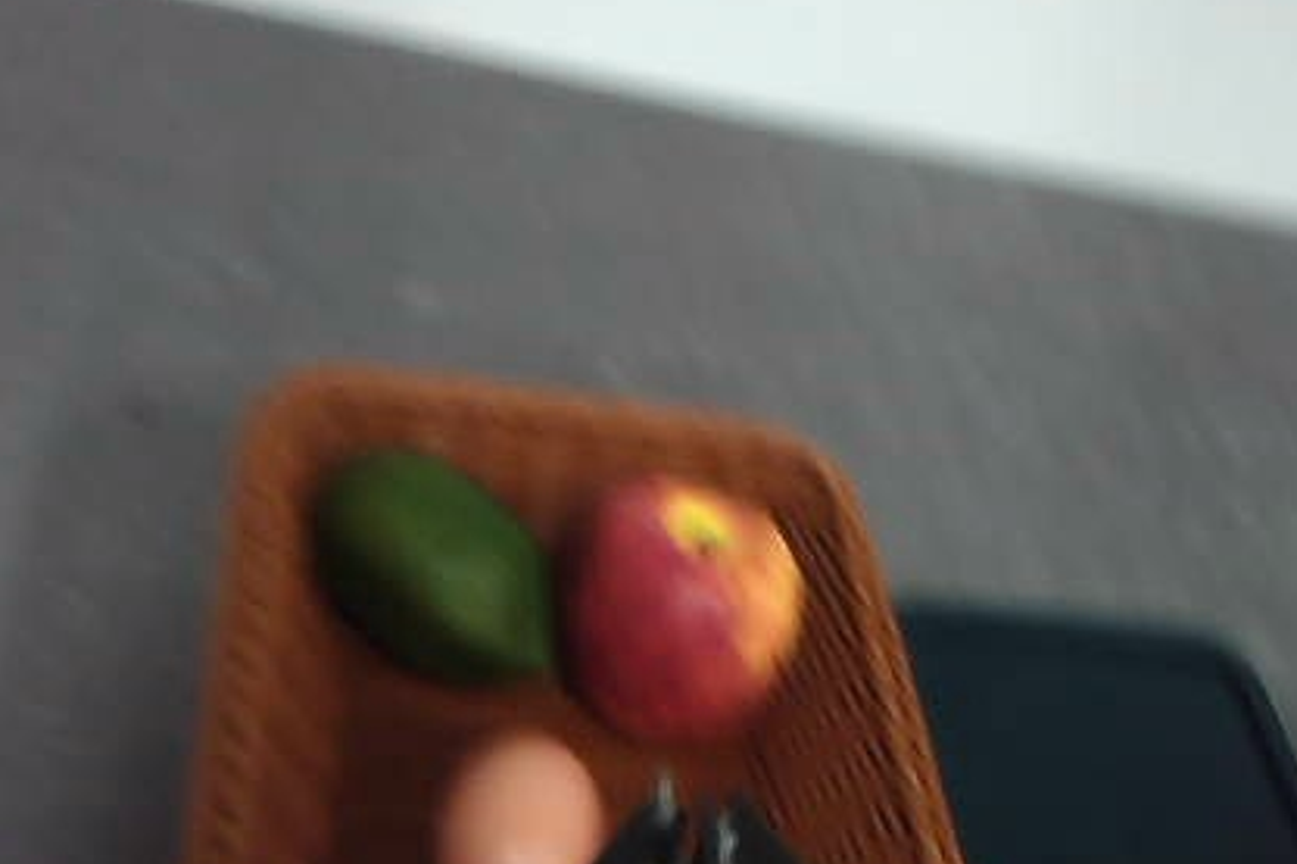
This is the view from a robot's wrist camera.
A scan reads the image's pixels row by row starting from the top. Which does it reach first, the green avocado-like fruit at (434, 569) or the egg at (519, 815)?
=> the green avocado-like fruit
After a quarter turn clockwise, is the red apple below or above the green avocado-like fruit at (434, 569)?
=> below
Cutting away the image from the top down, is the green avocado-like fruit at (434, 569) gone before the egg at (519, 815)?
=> yes
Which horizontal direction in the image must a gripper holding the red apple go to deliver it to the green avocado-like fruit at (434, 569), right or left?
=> left
